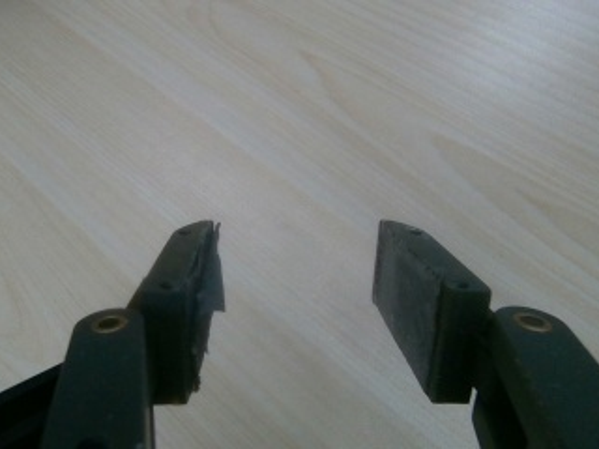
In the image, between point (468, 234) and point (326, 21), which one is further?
point (326, 21)

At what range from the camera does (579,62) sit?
0.749 ft

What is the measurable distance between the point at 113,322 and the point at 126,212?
5.15 inches

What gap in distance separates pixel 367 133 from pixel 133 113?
123mm

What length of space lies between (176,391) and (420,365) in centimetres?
4.7

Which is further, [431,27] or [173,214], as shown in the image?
[431,27]

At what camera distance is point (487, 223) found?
18.8cm

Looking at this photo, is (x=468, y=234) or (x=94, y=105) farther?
(x=94, y=105)

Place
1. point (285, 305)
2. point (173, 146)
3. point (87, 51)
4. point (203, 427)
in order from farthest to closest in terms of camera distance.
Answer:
point (87, 51)
point (173, 146)
point (285, 305)
point (203, 427)

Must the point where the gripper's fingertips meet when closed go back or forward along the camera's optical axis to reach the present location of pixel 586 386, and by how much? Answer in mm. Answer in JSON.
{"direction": "back", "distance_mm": 54}

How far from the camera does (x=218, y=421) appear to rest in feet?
0.494

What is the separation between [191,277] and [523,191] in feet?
0.564

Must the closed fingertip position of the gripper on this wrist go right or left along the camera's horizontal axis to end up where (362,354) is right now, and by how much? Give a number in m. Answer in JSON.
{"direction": "right", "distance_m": 0.027}

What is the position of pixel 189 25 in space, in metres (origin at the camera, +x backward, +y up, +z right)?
(-0.236, 0.119, -0.065)

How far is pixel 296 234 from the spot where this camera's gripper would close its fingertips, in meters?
0.070

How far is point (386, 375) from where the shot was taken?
0.524ft

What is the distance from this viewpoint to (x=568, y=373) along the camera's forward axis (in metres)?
0.061

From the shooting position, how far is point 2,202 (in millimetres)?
185

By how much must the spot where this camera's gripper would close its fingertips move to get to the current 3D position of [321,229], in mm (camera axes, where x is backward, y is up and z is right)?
(-72, 4, 12)

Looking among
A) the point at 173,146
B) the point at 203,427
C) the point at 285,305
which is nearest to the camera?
the point at 203,427

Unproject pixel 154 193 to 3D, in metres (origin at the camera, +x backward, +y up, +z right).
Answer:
(-0.190, 0.015, -0.070)

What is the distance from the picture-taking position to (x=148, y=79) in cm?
21.8

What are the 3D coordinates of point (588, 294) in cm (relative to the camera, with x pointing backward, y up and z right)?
(-17.6, -2.8, 11.6)

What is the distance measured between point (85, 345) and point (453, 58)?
0.758ft

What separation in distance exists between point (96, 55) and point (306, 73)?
0.123 metres

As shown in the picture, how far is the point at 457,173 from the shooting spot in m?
0.198

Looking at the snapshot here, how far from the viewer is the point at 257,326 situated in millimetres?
166
